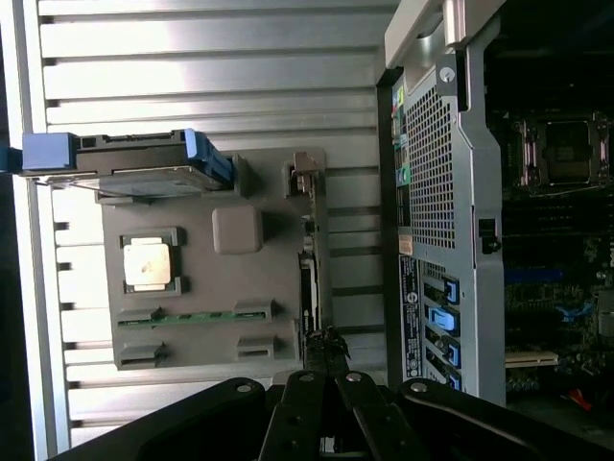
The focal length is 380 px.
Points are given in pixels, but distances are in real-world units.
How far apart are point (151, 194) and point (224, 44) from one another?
16.6 centimetres

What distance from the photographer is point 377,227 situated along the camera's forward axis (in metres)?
0.38

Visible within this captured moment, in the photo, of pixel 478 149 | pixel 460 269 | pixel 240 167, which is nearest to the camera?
pixel 478 149

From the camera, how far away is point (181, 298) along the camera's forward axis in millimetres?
371

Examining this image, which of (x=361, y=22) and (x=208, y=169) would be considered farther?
(x=361, y=22)

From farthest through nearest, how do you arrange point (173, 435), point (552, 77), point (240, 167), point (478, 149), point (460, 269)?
point (552, 77), point (240, 167), point (460, 269), point (478, 149), point (173, 435)

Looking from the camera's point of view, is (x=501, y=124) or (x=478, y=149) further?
(x=501, y=124)

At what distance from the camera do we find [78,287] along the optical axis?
1.227 ft

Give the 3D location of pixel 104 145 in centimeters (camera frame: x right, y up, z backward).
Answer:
(-11.7, 5.2, -21.7)

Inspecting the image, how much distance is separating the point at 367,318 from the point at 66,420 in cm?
32.3

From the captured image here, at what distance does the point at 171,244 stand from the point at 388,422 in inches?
12.32

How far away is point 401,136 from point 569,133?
17.1 cm

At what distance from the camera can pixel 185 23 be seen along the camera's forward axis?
0.37m

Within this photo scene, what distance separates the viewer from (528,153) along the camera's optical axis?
1.174ft

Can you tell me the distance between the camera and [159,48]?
36.9 centimetres

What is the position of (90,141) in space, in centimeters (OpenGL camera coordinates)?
(-12.5, 5.4, -21.7)

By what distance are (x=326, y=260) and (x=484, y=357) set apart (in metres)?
0.19

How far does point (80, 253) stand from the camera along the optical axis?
37.3 centimetres

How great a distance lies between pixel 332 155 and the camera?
376mm

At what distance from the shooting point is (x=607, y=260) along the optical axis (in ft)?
1.21

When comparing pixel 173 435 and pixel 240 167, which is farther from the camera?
pixel 240 167

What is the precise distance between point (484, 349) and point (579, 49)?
0.31m

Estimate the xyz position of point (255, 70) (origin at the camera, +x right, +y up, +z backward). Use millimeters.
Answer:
(-50, 162, -371)
